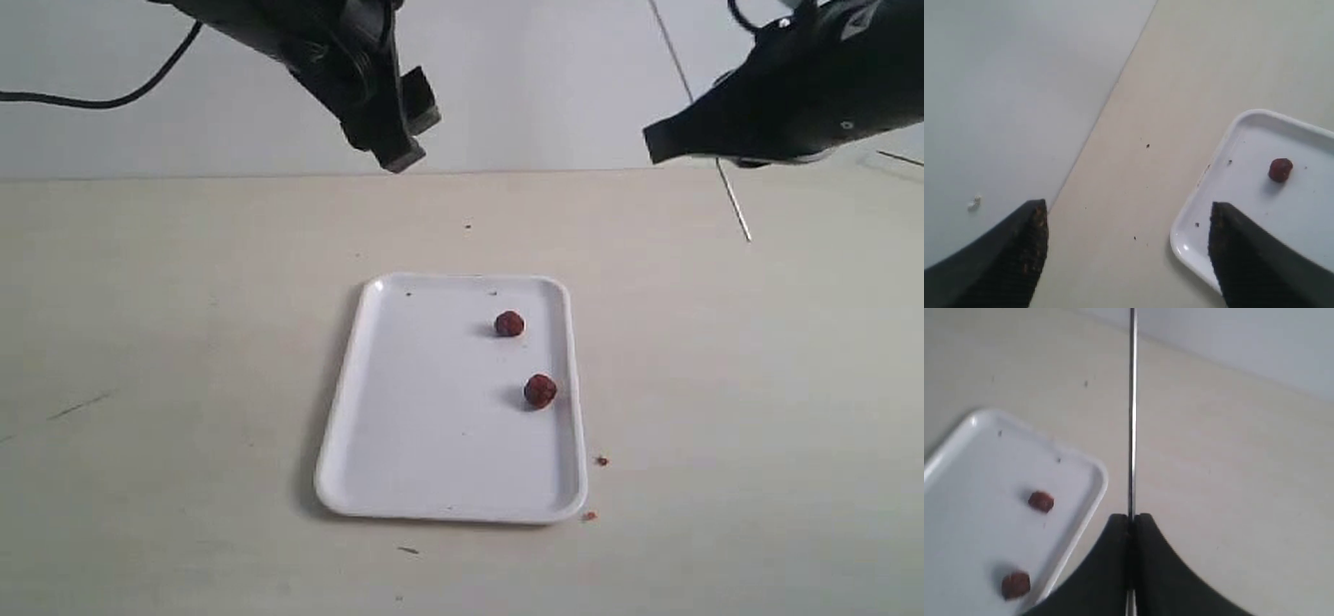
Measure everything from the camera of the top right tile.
**Where does the date at (x=1279, y=169) sit laterally compared with the fingertips? [metres]**
0.149 meters right

**What's the approach-axis offset to the date at (x=1279, y=169) from the fingertips? [metres]**
Roughly 0.183 meters

